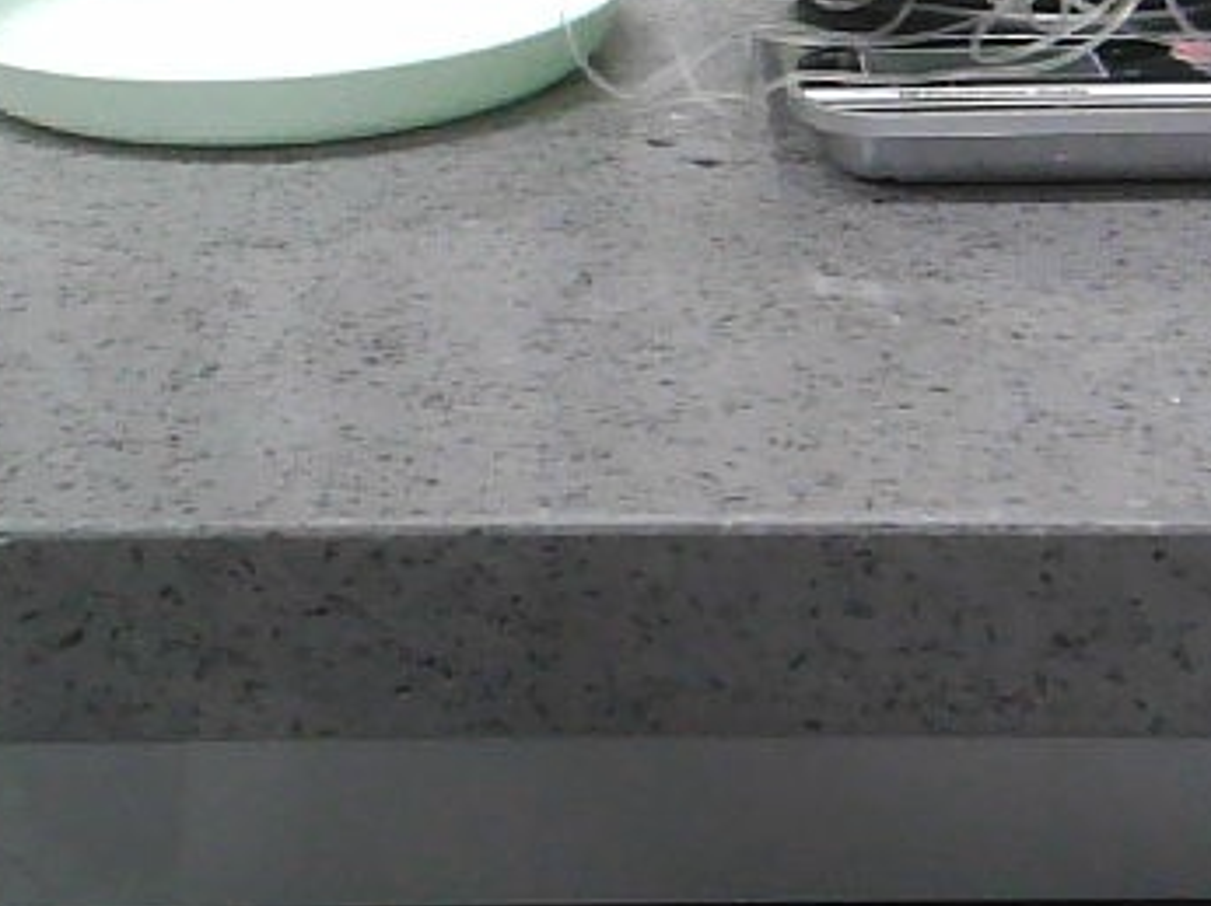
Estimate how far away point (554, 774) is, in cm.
29.6
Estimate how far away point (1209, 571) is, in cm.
26.0
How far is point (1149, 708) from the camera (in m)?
0.270
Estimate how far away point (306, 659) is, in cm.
26.5
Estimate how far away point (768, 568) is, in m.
0.260
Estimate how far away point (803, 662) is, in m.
0.266
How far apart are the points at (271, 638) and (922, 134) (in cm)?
16.9
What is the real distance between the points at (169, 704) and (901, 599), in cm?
11.5
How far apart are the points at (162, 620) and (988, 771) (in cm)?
14.0
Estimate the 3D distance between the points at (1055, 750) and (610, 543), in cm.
9.3
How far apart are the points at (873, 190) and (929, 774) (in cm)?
13.2
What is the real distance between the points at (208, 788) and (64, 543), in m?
0.063
